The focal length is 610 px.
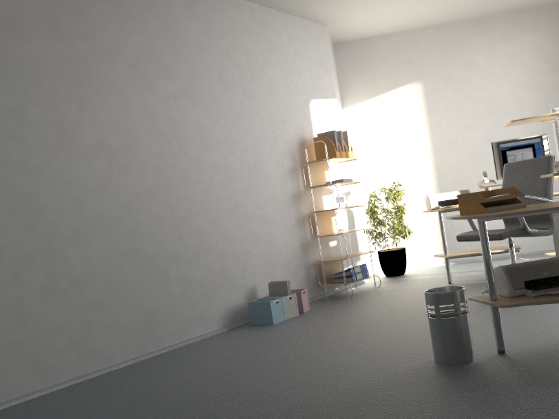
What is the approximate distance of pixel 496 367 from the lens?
9.62 feet

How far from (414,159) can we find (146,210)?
13.5 feet

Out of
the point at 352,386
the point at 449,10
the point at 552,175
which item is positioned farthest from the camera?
the point at 449,10

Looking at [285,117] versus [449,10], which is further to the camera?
[449,10]

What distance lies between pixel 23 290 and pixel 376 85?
17.2 ft

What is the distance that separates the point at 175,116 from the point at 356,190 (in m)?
3.39

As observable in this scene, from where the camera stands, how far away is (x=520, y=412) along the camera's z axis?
2.30m

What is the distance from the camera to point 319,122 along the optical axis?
6.65 meters

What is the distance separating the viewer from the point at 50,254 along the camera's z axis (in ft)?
12.9

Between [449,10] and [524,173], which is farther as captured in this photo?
[449,10]

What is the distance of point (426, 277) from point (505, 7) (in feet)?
11.2

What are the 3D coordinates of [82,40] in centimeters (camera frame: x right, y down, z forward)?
(-139, -119, 432)

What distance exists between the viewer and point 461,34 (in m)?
7.51

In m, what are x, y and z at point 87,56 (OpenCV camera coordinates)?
(-1.36, -1.08, 4.34)

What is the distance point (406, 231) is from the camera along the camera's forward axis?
723 cm

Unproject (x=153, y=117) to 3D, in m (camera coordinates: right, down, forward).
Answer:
(-0.98, -0.72, 4.76)

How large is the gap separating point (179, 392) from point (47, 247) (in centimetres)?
133

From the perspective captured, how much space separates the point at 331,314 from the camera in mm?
5121

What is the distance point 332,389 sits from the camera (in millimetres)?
2964

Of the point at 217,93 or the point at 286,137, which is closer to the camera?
the point at 217,93

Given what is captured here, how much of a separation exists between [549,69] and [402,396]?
5.94m

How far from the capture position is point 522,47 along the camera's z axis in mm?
7380

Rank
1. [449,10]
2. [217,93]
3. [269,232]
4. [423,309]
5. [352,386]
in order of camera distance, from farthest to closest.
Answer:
[449,10]
[269,232]
[217,93]
[423,309]
[352,386]
